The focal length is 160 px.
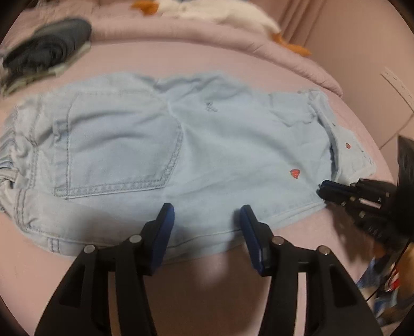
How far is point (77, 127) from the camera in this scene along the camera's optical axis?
0.361 ft

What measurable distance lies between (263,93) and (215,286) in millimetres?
272

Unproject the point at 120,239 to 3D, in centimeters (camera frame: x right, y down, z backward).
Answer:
(-5.5, 4.4, -8.5)

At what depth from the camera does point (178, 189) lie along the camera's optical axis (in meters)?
0.117

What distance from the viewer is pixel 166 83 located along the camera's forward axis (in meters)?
0.176

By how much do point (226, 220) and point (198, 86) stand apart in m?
0.163

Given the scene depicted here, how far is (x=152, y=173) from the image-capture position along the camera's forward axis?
0.374ft

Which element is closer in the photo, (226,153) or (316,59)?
(226,153)

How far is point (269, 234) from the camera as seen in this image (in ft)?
0.253

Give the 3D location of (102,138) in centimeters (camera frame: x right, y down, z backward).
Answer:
(-8.6, -2.4, -11.3)

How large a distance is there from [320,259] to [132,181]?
0.121 metres

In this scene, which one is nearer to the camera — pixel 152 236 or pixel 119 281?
pixel 119 281

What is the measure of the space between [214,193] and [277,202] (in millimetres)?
60

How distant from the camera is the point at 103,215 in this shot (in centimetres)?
8.8

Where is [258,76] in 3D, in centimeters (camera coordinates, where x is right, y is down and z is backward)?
(11.8, -21.4, -32.3)

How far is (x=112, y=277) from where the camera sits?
0.233 feet

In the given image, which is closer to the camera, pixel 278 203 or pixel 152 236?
pixel 152 236

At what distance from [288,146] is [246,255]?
0.136m

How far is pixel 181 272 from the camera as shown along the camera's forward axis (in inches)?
3.35

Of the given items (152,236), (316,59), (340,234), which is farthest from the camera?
(316,59)

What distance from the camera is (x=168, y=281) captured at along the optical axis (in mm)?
79

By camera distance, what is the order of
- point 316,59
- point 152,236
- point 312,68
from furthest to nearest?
point 316,59, point 312,68, point 152,236

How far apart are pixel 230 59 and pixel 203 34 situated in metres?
0.145
